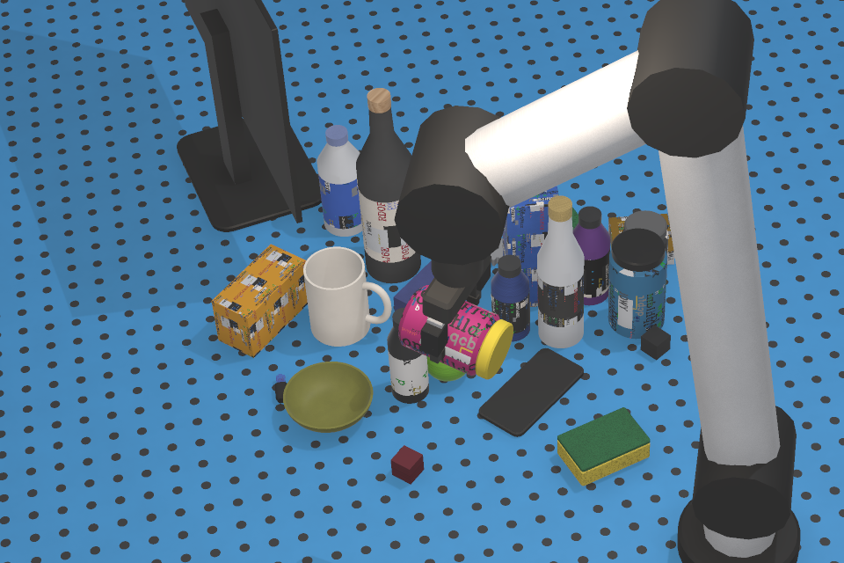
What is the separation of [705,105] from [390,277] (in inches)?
37.29

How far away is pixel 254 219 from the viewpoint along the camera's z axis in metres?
2.86

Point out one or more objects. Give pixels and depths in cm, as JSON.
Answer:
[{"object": "phone", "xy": [531, 392], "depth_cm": 260.0}, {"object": "bottle", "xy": [339, 184], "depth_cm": 276.6}]

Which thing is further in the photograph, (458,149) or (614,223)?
(614,223)

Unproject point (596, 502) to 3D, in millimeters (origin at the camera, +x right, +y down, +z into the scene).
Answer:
(213, 270, 2479)

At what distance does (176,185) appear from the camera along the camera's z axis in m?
2.93

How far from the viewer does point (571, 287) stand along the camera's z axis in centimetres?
258.7

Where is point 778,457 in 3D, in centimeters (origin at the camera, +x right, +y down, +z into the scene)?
(40.0, 19.8, 227.1)

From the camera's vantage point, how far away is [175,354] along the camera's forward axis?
2692 millimetres

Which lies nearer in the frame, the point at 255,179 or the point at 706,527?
the point at 706,527

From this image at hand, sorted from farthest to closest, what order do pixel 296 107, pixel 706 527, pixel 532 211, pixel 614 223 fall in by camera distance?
pixel 296 107, pixel 614 223, pixel 532 211, pixel 706 527

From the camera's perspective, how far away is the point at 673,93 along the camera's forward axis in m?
1.87

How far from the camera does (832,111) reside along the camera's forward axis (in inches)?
116.94

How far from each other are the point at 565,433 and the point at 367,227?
1.344 ft

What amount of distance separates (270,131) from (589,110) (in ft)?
2.68

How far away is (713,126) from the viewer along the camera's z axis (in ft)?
6.20

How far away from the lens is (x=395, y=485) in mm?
2515

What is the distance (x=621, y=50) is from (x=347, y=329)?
2.361 ft
